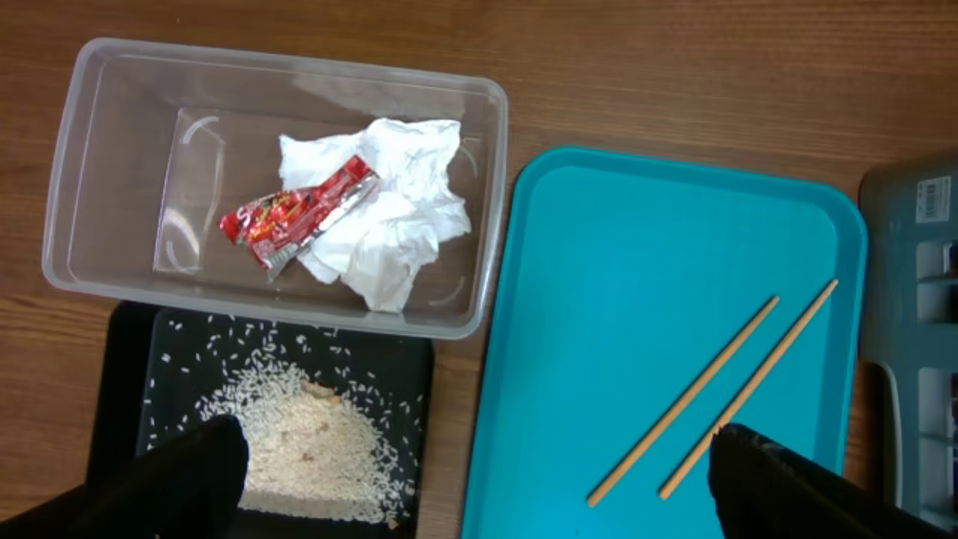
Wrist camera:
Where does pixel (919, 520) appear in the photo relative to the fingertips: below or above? In the photo, pixel (919, 520) is below the fingertips.
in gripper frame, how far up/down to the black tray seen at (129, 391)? Move the gripper 0.204m down.
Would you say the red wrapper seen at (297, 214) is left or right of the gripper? From what I can see, left.
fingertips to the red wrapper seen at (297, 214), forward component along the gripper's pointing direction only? 0.311m.
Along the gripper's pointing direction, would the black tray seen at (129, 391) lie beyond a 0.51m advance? no
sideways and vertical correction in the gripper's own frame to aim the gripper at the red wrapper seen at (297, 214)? It's 0.153m to the left and 0.063m down.
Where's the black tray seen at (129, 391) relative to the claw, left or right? left
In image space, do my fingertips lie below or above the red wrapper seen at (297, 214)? In the picture, the fingertips are below the red wrapper seen at (297, 214).
